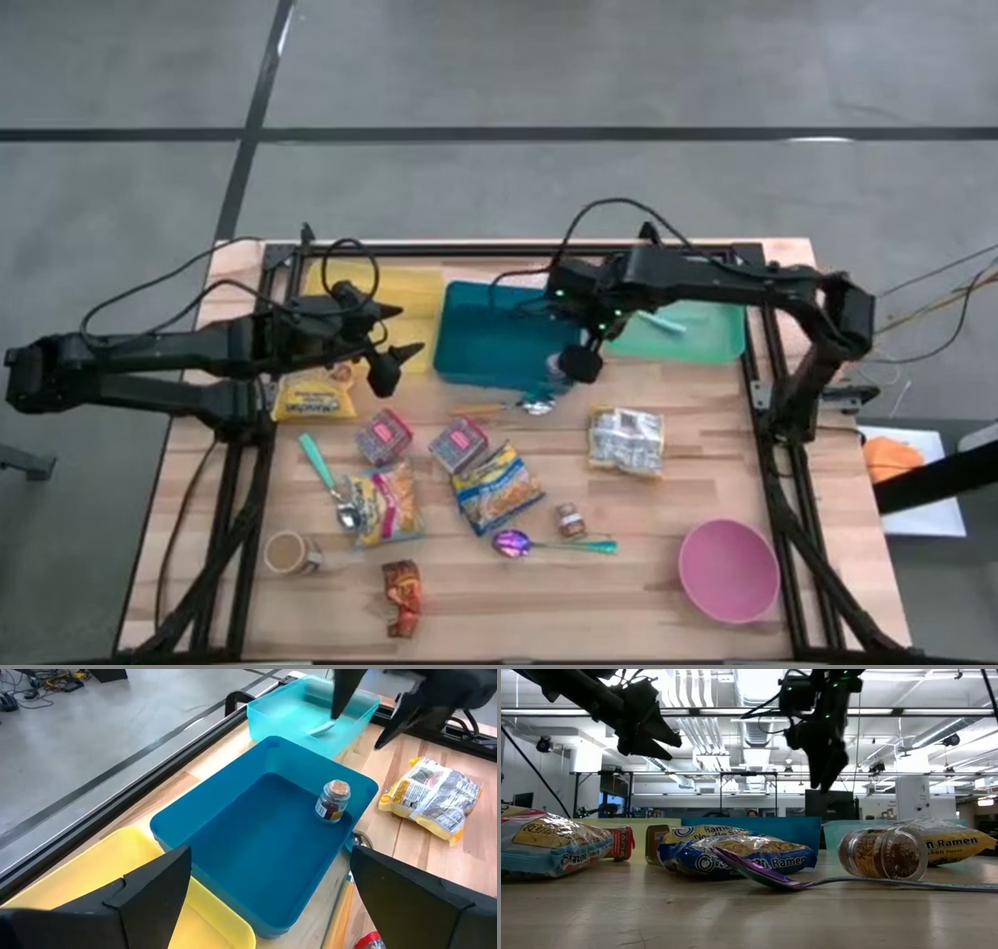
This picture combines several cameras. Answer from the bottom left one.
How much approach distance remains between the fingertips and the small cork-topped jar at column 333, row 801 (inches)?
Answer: 9.2 inches.
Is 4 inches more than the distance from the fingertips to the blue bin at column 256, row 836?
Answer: No.
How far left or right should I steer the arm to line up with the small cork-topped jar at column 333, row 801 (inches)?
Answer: 4.1 inches right.
